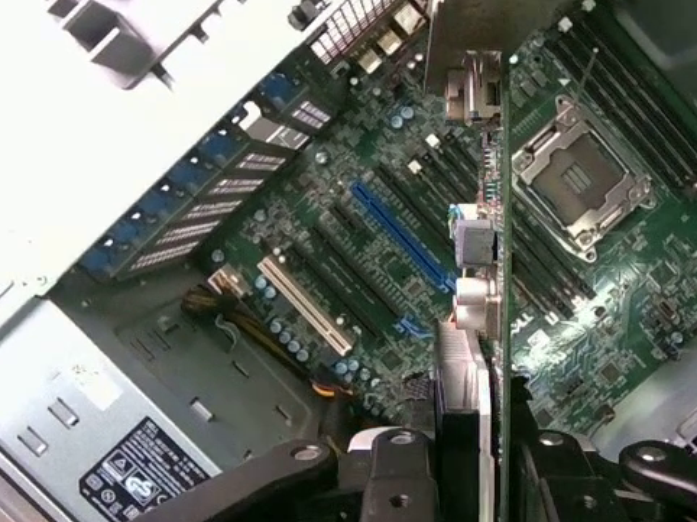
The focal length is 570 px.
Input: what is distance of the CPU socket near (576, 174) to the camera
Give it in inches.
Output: 15.5 inches
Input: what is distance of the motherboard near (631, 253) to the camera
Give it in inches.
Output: 15.7 inches
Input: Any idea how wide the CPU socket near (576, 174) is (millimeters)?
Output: 82 millimeters
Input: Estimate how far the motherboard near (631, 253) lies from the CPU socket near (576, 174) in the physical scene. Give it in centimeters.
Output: 6.9 centimeters
